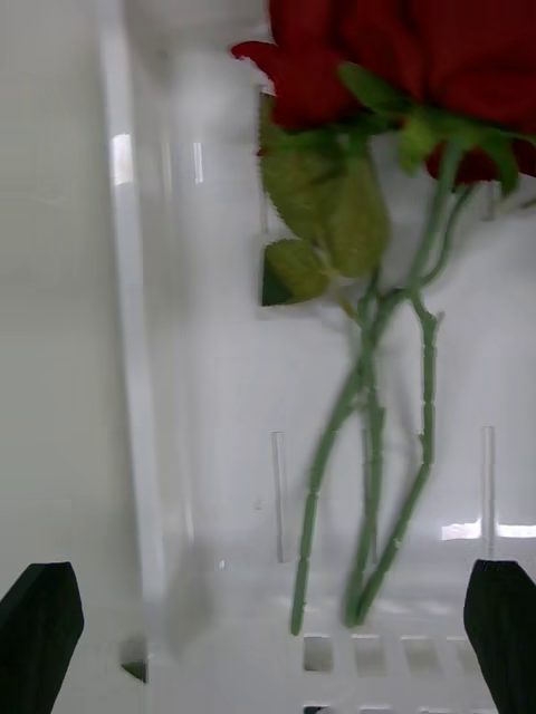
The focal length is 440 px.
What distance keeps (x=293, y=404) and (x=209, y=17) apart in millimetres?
194

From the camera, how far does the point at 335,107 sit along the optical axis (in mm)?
170

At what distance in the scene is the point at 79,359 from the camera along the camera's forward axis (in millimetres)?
252

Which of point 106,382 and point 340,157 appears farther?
point 106,382

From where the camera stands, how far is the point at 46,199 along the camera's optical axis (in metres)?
0.246

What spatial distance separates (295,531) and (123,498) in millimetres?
103

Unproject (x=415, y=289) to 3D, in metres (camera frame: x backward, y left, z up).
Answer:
(-0.212, -0.074, 0.034)

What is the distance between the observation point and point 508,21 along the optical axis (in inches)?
4.55

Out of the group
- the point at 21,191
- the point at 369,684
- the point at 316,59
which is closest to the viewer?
the point at 316,59

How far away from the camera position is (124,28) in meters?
0.195

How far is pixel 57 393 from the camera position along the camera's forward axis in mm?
256

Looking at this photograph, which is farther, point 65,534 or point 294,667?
point 65,534

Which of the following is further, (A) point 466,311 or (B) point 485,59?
(A) point 466,311

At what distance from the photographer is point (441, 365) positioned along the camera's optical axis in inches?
8.61

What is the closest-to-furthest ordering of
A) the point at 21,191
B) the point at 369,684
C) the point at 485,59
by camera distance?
1. the point at 485,59
2. the point at 369,684
3. the point at 21,191

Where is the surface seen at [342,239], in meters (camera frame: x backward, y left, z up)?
(-0.193, -0.035, 0.053)

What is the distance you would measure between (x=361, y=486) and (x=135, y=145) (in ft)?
0.655

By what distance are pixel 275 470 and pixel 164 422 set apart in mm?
63

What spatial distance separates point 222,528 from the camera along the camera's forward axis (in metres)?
0.238

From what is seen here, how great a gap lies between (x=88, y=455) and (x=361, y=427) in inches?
6.20

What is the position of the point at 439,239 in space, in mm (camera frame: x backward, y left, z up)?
(-213, -86, 58)

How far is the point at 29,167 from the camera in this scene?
0.806ft

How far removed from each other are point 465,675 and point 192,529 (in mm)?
148
